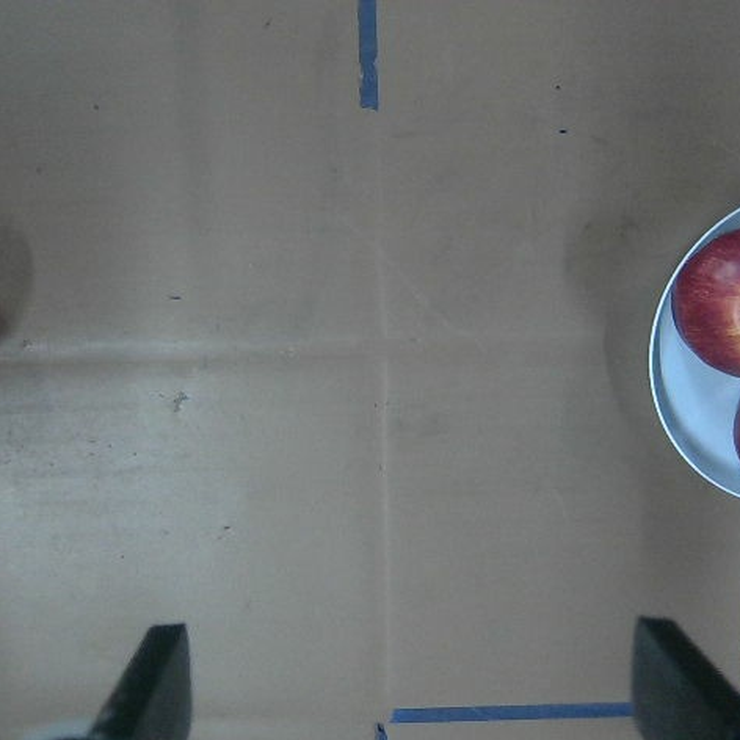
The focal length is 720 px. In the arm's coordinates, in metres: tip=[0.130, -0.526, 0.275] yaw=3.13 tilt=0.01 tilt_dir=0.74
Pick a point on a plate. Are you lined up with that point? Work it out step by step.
Plate: pixel (696, 399)
Where the gripper would land: (377, 430)
Offset right in the picture: about 0.185 m
Offset up in the picture: about 0.017 m
Picture right, in the arm's axes = (cos(yaw), sin(yaw)) = (cos(3.13), sin(3.13)) = (-1.000, 0.012)
Picture up, in the arm's axes = (-sin(yaw), cos(yaw)) = (-0.012, -1.000)
Move = offset right * picture right + offset up * picture up = 0.185 * (-1.000, 0.012) + 0.017 * (-0.012, -1.000) = (-0.185, -0.015) m
Target = tip + move = (0.130, -0.526) + (-0.185, -0.015) = (-0.055, -0.541) m
Length of the move = sqrt((-0.185)^2 + (-0.015)^2) = 0.186 m
Lined up (within 0.02 m)? 0.186 >= 0.02, so no
